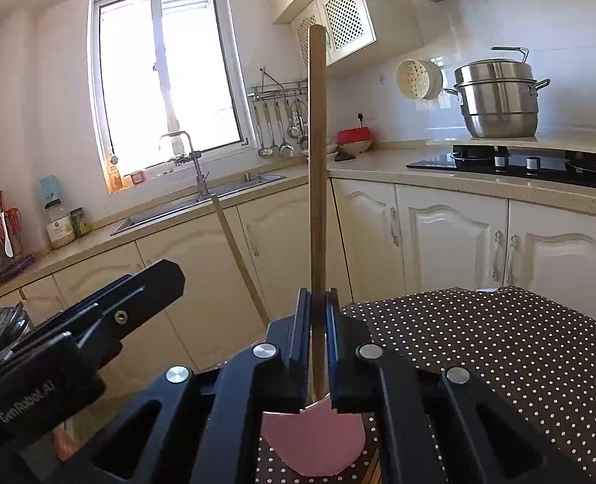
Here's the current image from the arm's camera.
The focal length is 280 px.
point (396, 251) to the cup seen at (316, 442) dist (cm) = 90
3D dist point (326, 9) to point (199, 59) (cm) = 83
viewer distance to the cup seen at (316, 442) (cm) = 15
